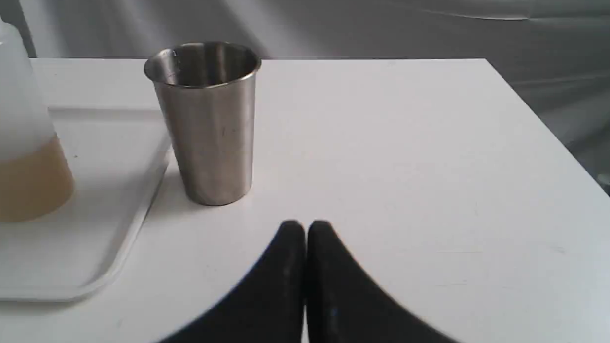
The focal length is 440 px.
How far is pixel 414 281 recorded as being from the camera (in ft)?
1.057

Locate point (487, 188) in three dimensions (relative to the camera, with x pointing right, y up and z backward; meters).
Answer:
(0.172, -0.016, -0.418)

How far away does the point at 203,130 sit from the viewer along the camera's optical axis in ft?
1.093

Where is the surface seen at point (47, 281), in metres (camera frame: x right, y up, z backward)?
(-0.179, -0.076, -0.309)

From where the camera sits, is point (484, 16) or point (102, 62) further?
point (484, 16)

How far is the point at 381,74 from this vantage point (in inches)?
24.78

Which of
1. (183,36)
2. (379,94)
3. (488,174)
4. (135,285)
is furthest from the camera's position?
(183,36)

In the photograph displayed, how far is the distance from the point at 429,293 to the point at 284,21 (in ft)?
2.282

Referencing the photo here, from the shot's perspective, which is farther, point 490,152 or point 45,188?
point 490,152

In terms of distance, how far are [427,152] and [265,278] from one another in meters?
0.402

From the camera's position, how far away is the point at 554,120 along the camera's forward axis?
1.044 meters

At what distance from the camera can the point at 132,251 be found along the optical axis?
0.336m

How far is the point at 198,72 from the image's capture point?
0.372 metres

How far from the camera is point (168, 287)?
31.0cm

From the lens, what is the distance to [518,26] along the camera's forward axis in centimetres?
90.9

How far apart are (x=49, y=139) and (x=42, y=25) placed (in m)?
0.647

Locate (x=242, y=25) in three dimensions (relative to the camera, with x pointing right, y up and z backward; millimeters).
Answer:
(-125, 294, -879)

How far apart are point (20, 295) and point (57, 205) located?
94 millimetres

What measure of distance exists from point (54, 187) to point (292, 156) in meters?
0.213

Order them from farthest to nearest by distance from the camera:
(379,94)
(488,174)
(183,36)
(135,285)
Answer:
1. (183,36)
2. (379,94)
3. (488,174)
4. (135,285)

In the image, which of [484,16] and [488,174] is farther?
[484,16]

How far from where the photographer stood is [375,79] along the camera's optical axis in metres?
0.616

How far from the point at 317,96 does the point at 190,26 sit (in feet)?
1.445
